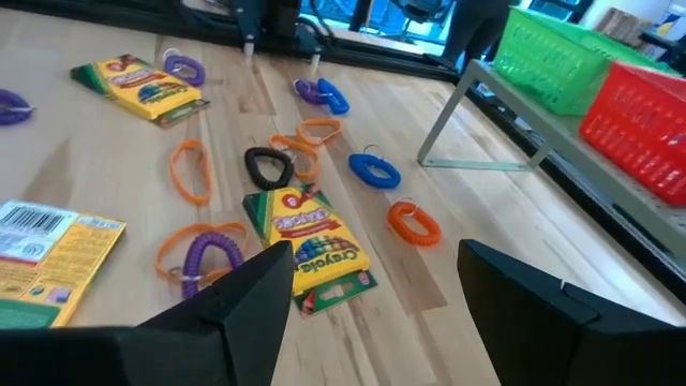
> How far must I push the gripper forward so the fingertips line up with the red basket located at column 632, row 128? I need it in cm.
Around 15.5 cm to go.
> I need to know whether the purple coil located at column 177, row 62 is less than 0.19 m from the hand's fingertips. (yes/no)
No.
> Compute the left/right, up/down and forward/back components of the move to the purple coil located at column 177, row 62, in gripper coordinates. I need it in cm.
Move the gripper 22.7 cm left, 5.6 cm up and 36.0 cm forward.
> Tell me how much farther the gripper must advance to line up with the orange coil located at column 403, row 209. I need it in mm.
The orange coil located at column 403, row 209: 233 mm.
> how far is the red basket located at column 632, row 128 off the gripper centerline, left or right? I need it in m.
Probably 0.197 m right.
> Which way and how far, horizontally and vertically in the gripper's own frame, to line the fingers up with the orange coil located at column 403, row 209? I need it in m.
The alignment correction needed for the orange coil located at column 403, row 209 in the gripper frame is 0.045 m right and 0.088 m down.
